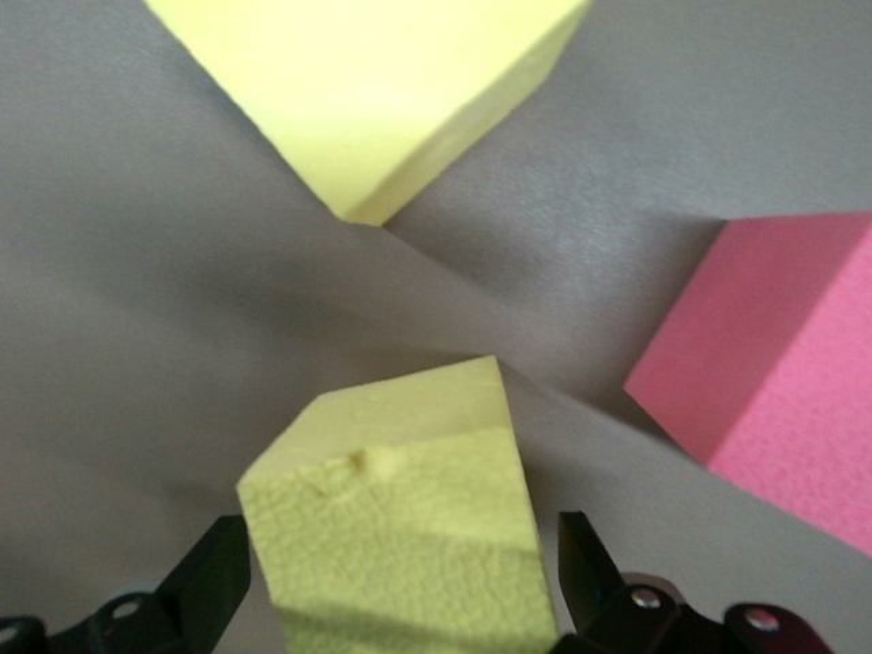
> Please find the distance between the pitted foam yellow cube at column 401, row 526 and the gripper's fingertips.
~6.3 centimetres
